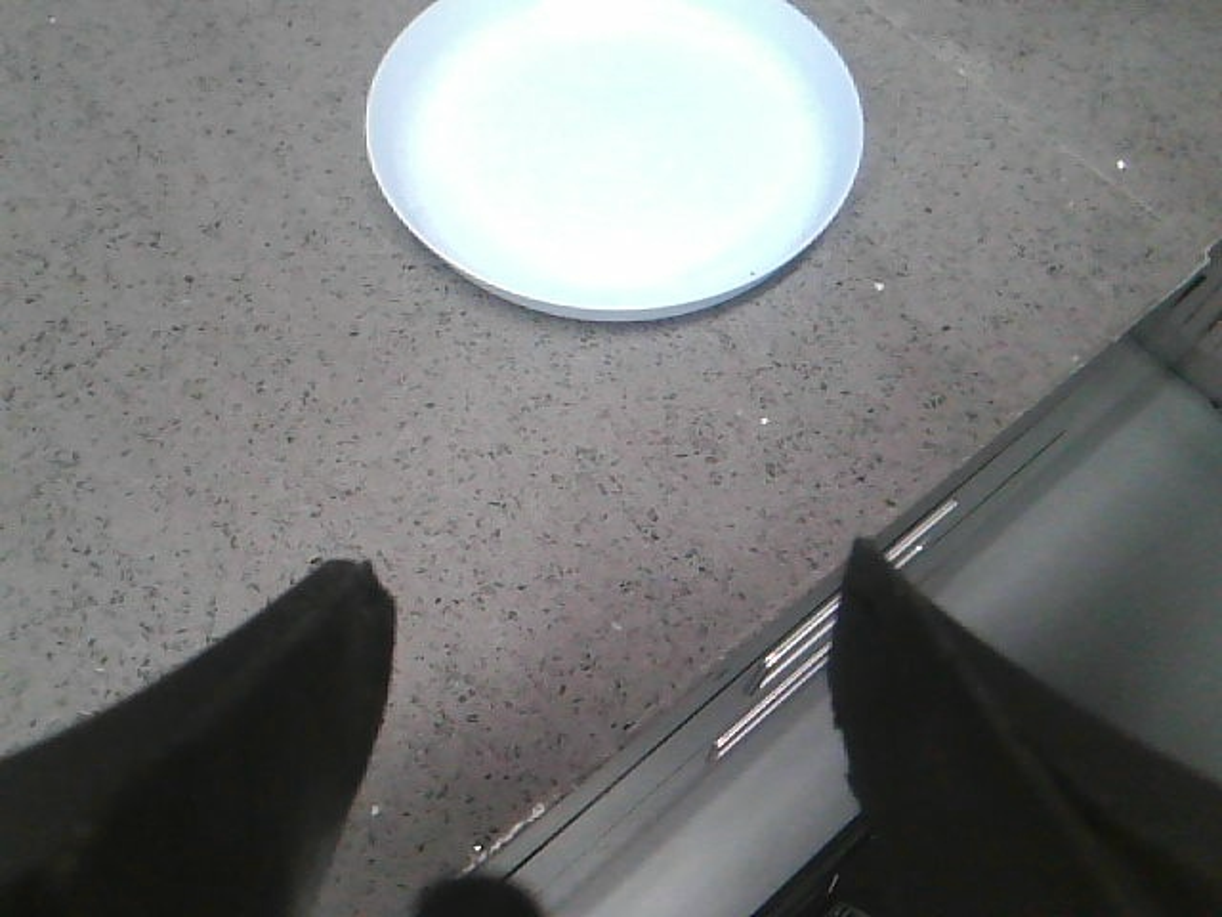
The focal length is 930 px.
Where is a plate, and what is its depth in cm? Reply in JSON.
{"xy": [621, 161], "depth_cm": 36.1}
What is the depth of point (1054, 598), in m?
1.139
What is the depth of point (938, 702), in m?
0.090
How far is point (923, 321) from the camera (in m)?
0.331
